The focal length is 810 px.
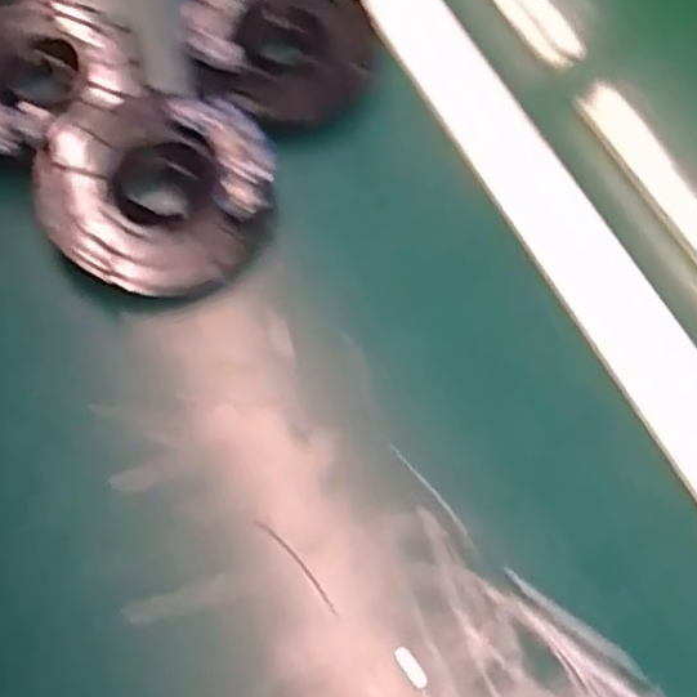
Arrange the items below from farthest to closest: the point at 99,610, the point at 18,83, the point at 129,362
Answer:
1. the point at 18,83
2. the point at 129,362
3. the point at 99,610

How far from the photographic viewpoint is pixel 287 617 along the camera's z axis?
315 millimetres

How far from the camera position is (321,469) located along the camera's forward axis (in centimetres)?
33.4

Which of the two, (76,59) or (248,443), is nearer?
(248,443)

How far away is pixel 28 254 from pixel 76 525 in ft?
0.391

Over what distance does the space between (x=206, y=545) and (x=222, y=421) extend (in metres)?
0.047

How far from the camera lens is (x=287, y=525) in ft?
1.068

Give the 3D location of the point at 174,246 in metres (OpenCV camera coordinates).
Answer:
(-0.077, -0.045, 0.350)

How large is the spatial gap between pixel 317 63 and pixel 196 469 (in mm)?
211

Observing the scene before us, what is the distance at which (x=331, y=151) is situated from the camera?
424 millimetres

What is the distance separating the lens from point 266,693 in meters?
0.305

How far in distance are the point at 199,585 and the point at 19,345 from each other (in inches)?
4.91

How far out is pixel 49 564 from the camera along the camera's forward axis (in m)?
0.312

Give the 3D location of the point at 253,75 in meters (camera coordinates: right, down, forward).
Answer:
(-0.047, -0.136, 0.387)

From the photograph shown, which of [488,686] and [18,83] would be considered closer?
[488,686]

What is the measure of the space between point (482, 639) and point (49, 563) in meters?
0.162

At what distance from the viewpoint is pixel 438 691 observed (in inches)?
12.38

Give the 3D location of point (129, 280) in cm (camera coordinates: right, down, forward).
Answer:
(-9.5, -3.0, 34.5)

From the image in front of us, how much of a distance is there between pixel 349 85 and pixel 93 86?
0.129 metres

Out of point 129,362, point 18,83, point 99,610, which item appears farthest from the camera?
point 18,83

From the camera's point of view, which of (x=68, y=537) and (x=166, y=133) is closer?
(x=68, y=537)

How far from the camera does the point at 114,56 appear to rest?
1.266ft

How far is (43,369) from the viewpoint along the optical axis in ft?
1.118
